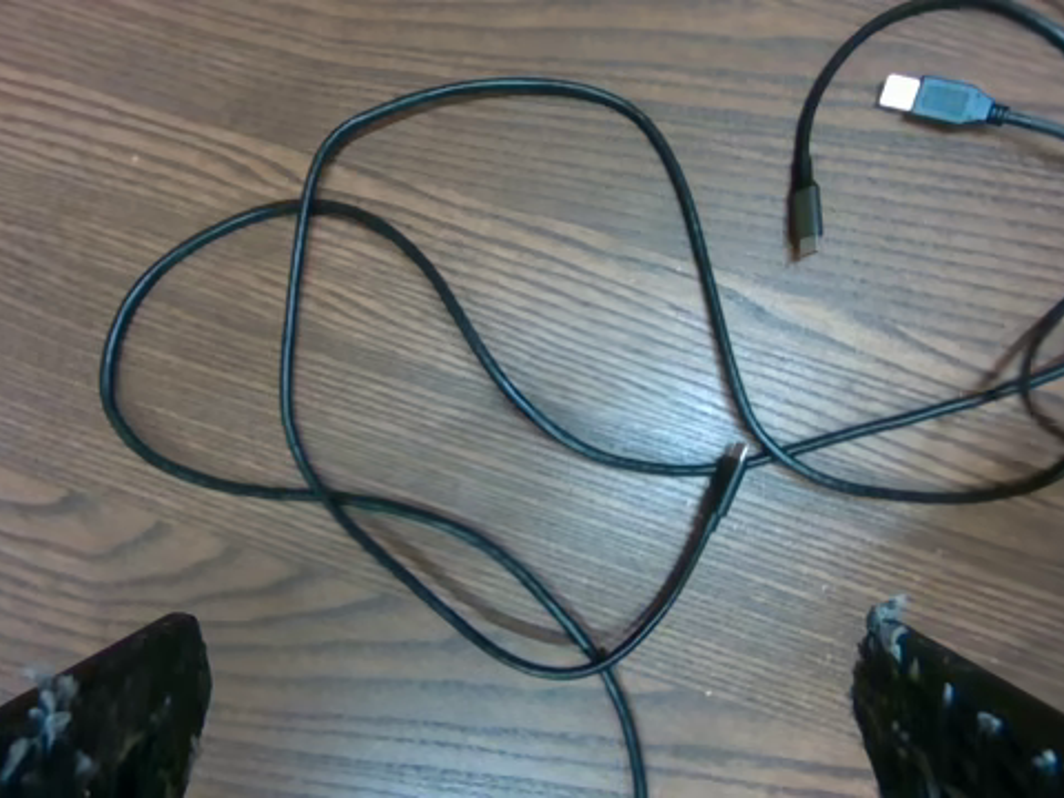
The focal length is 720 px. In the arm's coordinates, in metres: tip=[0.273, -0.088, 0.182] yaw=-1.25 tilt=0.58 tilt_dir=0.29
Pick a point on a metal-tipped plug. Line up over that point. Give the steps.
Metal-tipped plug: pixel (934, 98)
Where the gripper would land: (523, 546)
Error right in the image ≈ 0.165 m
Error up in the image ≈ 0.183 m
Image right, in the arm's axes = (cos(yaw), sin(yaw)) = (cos(-1.25), sin(-1.25)) = (0.315, -0.949)
Image up, in the arm's axes = (-sin(yaw), cos(yaw)) = (0.949, 0.315)
Move = error right × image right + error up × image up = 0.165 × (0.315, -0.949) + 0.183 × (0.949, 0.315) = (0.226, -0.099) m
New position = tip + move = (0.273, -0.088) + (0.226, -0.099) = (0.499, -0.187) m
Distance to move = √(0.226² + (-0.099)²) = 0.247 m
Lined up before the move (within 0.02 m)? 0.247 ≥ 0.02, so no
